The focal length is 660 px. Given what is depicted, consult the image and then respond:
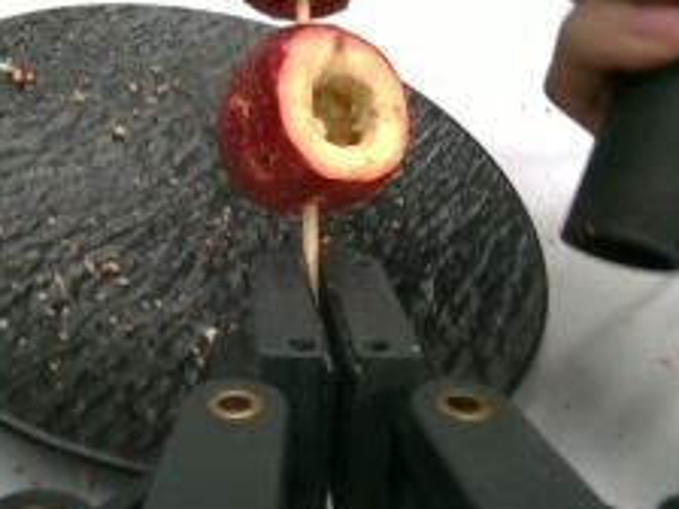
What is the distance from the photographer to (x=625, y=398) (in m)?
0.216

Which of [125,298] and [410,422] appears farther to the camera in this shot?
[125,298]

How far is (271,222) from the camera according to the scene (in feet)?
0.691

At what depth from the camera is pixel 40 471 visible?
0.453 feet

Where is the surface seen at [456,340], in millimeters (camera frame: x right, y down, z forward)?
(31, 24, 186)

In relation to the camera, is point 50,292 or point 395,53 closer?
point 50,292

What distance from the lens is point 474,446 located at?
66mm

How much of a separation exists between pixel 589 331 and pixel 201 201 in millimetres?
136

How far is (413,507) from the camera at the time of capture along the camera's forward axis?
2.94 inches

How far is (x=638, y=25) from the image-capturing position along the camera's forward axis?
0.139 meters

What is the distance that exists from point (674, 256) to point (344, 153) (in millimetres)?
78

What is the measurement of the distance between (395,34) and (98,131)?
205 millimetres

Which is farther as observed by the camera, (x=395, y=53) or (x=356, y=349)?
(x=395, y=53)

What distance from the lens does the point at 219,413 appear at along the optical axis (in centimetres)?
6.9

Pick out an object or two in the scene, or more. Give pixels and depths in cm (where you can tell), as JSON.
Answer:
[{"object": "thin wooden skewer", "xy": [307, 225]}, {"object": "plate", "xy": [56, 249], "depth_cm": 17.0}]

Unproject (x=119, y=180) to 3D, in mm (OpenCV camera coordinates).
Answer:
(-70, -24, 201)

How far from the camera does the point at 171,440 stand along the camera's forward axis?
63 millimetres

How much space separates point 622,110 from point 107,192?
13.8 centimetres
